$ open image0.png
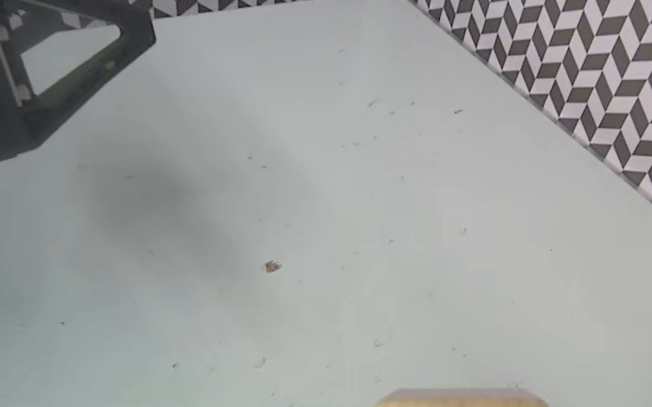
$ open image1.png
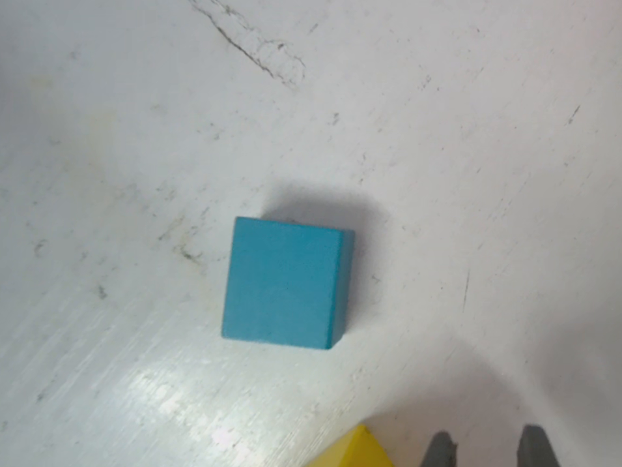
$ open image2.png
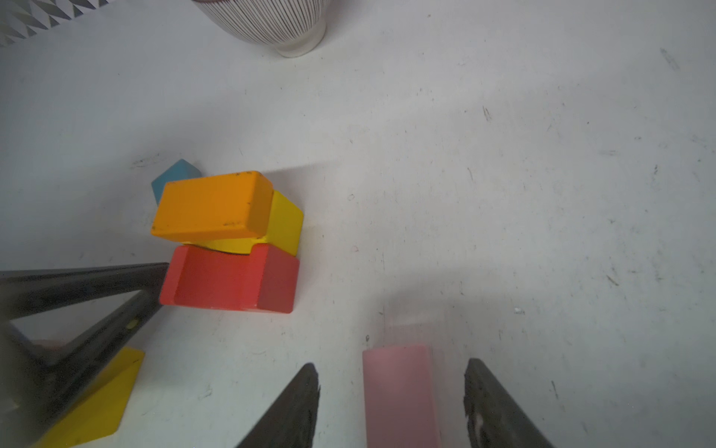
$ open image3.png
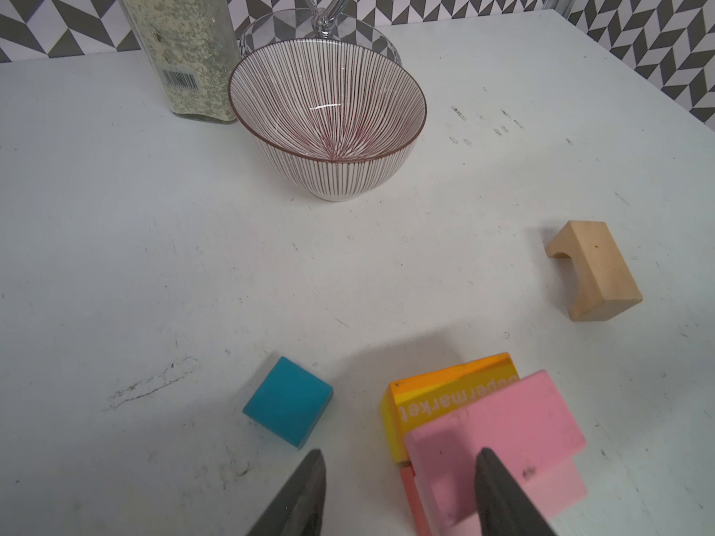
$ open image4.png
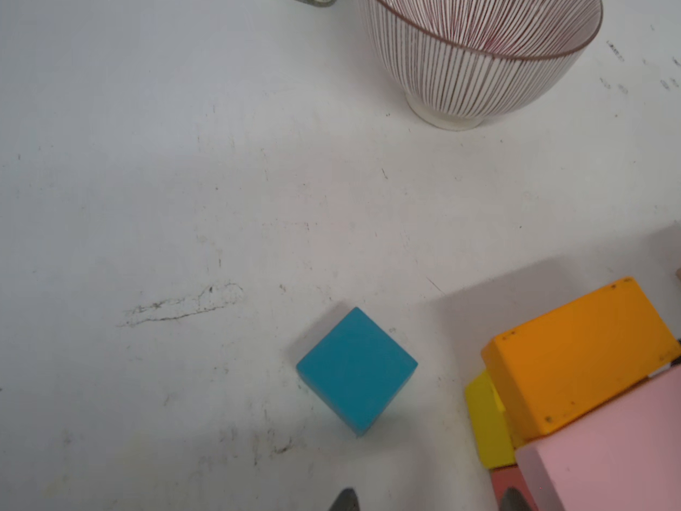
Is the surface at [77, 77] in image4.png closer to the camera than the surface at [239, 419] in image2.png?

nope

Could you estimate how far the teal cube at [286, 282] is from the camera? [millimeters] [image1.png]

122 mm

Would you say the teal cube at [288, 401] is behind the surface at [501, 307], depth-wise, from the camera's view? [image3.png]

nope

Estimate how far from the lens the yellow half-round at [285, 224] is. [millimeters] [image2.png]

140 mm

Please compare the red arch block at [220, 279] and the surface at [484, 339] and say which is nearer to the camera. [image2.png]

the surface at [484, 339]

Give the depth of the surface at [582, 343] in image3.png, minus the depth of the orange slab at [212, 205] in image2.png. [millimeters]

55 mm

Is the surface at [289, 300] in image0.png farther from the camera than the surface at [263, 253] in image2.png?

yep

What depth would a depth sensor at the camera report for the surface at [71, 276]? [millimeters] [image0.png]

404 mm

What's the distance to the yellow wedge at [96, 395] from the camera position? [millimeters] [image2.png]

136 mm

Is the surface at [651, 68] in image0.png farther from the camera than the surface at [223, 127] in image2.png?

yep

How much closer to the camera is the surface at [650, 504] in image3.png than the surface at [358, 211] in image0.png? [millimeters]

343 mm

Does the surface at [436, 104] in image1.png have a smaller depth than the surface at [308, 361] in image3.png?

yep

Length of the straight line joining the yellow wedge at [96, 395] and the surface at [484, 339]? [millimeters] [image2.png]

208 mm

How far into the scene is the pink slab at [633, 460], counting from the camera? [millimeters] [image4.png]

76 mm

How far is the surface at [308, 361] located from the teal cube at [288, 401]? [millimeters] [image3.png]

28 mm

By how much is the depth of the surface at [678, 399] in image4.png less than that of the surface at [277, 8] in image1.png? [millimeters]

55 mm

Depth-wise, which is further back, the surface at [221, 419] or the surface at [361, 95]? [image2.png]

the surface at [361, 95]

